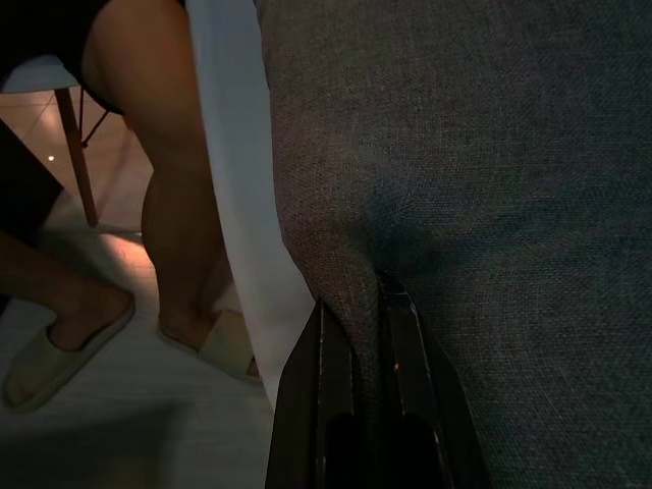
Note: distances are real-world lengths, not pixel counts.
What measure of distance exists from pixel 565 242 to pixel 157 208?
1.632 feet

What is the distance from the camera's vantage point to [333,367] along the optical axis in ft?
0.226

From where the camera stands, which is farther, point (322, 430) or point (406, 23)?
point (406, 23)

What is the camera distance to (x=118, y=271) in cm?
89.2

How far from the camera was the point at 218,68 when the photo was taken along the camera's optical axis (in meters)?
0.323

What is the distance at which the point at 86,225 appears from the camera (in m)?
0.970

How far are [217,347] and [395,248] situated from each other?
0.664 meters

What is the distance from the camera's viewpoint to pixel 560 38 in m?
0.114

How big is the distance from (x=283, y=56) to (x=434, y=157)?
0.061 meters

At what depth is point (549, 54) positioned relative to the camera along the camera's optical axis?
0.114 meters

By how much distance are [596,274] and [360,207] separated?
0.199 ft

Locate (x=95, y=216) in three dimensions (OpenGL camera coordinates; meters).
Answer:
(-0.539, 0.056, -0.957)

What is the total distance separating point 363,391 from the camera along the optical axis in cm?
7.1

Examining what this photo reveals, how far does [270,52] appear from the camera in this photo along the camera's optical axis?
14.1 centimetres

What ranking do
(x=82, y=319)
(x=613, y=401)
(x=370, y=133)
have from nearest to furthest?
(x=613, y=401) → (x=370, y=133) → (x=82, y=319)

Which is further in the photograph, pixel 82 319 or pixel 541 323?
pixel 82 319

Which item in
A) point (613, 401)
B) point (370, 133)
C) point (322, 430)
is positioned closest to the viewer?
point (322, 430)

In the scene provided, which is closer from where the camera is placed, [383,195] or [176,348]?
[383,195]

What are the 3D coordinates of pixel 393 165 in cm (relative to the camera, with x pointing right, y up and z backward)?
(1.6, 1.9, -10.5)

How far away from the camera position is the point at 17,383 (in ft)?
2.440

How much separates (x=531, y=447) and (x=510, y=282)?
0.037m

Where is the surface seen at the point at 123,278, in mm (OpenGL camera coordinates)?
(-436, -80, -882)

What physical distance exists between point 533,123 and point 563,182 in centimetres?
1.8
